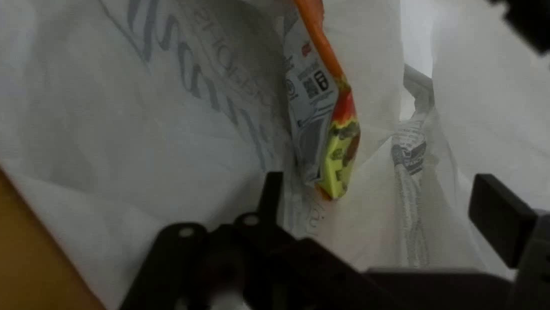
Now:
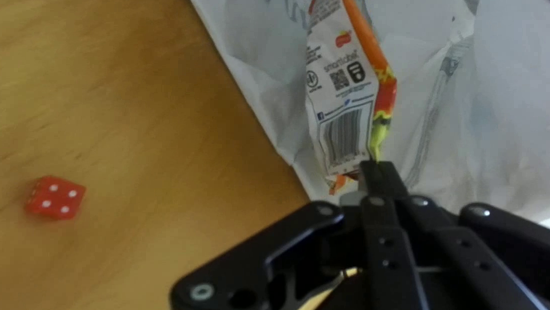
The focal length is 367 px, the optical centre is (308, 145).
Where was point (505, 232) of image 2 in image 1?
on the gripper
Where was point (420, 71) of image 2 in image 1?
[369, 164]
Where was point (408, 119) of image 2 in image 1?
[376, 242]
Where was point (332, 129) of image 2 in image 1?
moved
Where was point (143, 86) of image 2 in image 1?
out of view
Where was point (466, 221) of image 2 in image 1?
on the gripper
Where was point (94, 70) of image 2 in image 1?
out of view
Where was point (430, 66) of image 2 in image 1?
[380, 157]
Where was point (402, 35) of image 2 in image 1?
hidden
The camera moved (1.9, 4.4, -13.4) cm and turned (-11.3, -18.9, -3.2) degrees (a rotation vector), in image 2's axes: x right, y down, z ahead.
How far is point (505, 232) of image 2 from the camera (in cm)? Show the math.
Match in image 1: it moves with the camera, so can't triangulate
Estimated depth: about 11.0 cm
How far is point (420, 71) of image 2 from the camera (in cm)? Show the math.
Match in image 1: (369, 164)
Lens distortion: small
With the camera's turn undone = (369, 164) rotated by (11.3, 18.9, 3.2) degrees = (508, 96)
Disparity in x = 508 - 420 = 88 px
Pixels from centre = 508 - 308 = 200 px
Depth = (focal length * move right - pixels from centre * move ahead) / disparity = (367 * 1.9 - 200 * (-13.4)) / 88 = (697.3 - (-2680)) / 88 = 3377.3 / 88 = 38.4 cm
